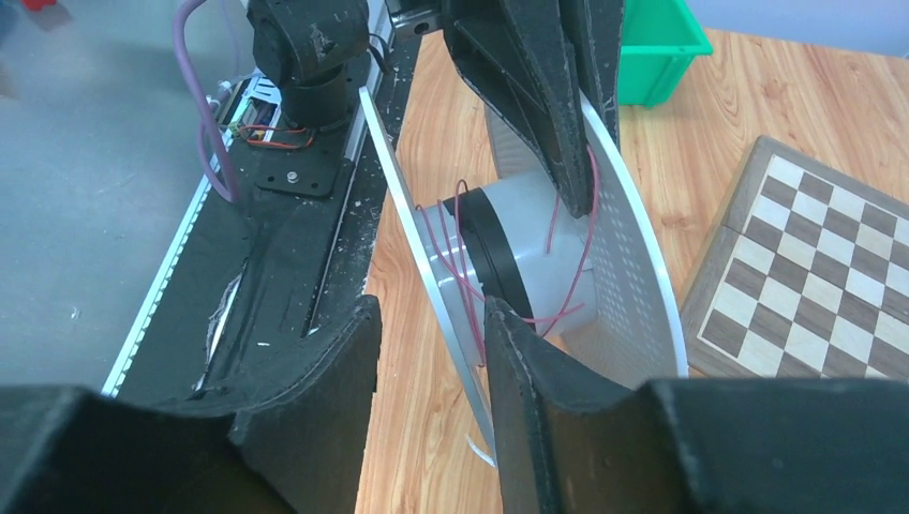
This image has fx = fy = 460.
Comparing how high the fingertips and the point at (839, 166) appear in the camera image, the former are lower.
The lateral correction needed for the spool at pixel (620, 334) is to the right.
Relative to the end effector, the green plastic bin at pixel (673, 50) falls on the right.
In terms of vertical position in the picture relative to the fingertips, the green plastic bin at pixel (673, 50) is further up.
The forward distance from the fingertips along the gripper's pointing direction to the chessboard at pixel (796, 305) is 13.3 cm.
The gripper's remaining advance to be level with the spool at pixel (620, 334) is 0.9 cm.
